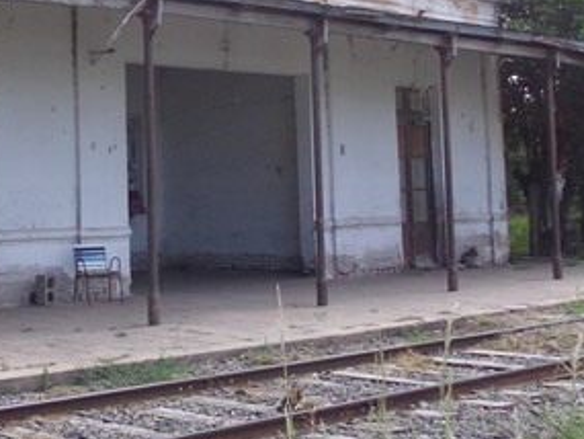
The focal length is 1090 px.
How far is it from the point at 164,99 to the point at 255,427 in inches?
534

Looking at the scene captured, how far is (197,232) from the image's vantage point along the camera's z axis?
770 inches

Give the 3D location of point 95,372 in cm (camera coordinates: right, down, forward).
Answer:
(-158, 123, 881)

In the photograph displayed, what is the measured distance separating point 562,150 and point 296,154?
6.58m

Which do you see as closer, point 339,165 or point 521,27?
point 339,165

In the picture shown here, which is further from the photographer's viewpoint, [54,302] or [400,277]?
[400,277]

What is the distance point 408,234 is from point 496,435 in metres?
12.5

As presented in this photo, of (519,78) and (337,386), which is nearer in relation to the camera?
(337,386)

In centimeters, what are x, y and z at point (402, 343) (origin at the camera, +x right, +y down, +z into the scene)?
(101, 114, 1067)

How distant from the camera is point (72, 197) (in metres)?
13.8

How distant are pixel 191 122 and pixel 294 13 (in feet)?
21.8

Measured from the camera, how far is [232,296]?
14.9m

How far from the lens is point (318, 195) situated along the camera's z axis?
13.5 metres

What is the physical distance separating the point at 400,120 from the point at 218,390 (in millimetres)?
11358

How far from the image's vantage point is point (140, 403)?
7993 millimetres

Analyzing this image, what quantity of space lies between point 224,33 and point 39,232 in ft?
15.1

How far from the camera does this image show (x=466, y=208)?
1990 centimetres

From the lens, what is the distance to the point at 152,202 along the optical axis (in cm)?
1137

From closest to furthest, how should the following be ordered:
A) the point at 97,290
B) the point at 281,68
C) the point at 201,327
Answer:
1. the point at 201,327
2. the point at 97,290
3. the point at 281,68

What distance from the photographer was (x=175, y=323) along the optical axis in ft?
38.8

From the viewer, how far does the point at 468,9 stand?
20.1 m

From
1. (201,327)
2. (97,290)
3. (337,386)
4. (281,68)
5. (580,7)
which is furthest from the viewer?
(580,7)

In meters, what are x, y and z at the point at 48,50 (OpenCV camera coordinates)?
(-3.09, -2.14, 13.50)
